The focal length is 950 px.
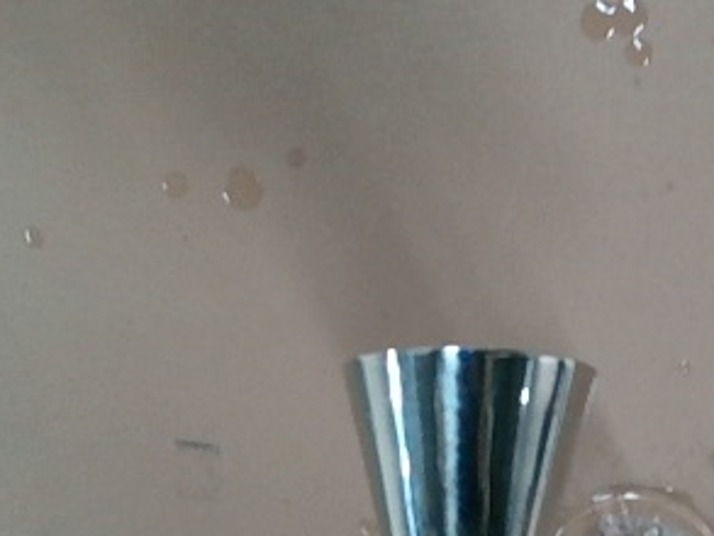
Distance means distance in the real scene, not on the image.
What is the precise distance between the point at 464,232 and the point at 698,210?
86mm

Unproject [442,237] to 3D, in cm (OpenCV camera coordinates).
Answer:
(3.3, -1.1, 35.7)

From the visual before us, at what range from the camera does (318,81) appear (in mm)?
368

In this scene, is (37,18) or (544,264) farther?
(37,18)

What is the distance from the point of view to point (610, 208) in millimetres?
335

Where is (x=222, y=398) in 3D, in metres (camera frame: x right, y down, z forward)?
(-0.053, 0.053, 0.395)

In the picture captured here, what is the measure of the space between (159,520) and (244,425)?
0.060m

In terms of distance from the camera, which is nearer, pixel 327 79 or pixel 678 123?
pixel 678 123

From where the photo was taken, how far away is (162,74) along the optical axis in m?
0.390

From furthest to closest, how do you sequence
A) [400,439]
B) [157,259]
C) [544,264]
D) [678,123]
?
[157,259] → [544,264] → [678,123] → [400,439]

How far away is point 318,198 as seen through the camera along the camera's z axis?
37.3 cm

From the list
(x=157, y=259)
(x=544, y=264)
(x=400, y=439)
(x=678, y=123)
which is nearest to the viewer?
(x=400, y=439)

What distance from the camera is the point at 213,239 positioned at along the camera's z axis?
15.34 inches

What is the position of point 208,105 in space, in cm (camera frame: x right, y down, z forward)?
(-5.5, -6.1, 38.4)

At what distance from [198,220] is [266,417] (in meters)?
0.083

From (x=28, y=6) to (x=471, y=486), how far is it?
0.331 metres

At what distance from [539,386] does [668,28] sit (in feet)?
0.729

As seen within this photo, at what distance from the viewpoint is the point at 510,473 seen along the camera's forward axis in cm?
14.1

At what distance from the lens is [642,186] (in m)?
0.330

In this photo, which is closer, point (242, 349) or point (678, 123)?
point (678, 123)

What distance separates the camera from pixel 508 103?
1.129 feet

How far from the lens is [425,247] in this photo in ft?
1.180

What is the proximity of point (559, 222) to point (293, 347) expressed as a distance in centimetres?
11.6
